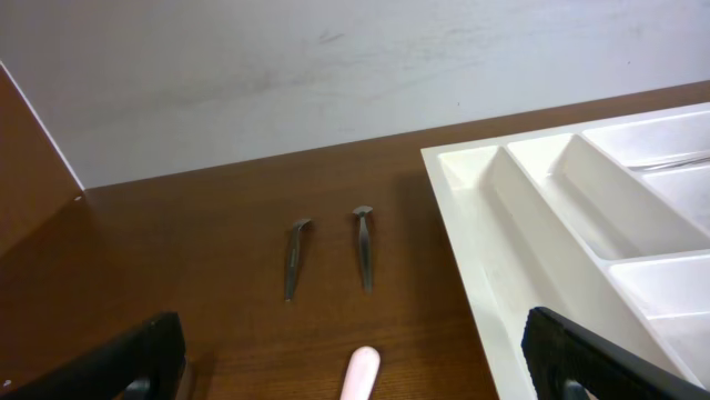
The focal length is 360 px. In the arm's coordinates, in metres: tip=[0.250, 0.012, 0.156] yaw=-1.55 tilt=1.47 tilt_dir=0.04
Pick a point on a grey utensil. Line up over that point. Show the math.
Grey utensil: pixel (363, 210)
Going straight down, the gripper lands: below the picture
Gap right in the picture ≈ -0.020 m
Gap up in the picture ≈ 0.297 m
Picture right, in the arm's axes = (cos(yaw), sin(yaw)) = (cos(-1.55), sin(-1.55)) = (0.021, -1.000)
Picture up, in the arm's axes = (-sin(yaw), cos(yaw)) = (1.000, 0.021)
Move = gap right · picture right + gap up · picture up = -0.020 · (0.021, -1.000) + 0.297 · (1.000, 0.021) = (0.297, 0.026) m
New position = tip + move = (0.250, 0.012) + (0.297, 0.026) = (0.547, 0.038) m
Length of the move = √(0.297² + 0.026²) = 0.298 m
Already lined up (within 0.02 m)? 0.298 ≥ 0.02, so no
